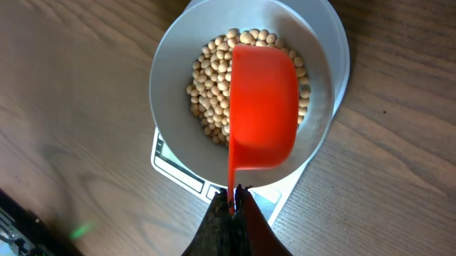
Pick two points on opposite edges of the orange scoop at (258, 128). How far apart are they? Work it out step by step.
True size ≈ 3.1 cm
Edge pixels: (229, 128), (296, 130)
Size in pixels = √((296 - 229)² + (130 - 128)²) = 67 px
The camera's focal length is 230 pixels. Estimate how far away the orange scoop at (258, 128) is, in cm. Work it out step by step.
Distance = focal length × true size / size in pixels = 230 × 3.1 / 67 = 10.6 cm
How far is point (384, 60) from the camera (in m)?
0.174
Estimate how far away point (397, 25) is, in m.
0.167
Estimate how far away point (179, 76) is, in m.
0.178
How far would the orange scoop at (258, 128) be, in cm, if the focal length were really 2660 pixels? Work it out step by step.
Distance = focal length × true size / size in pixels = 2660 × 3.1 / 67 = 123.1 cm
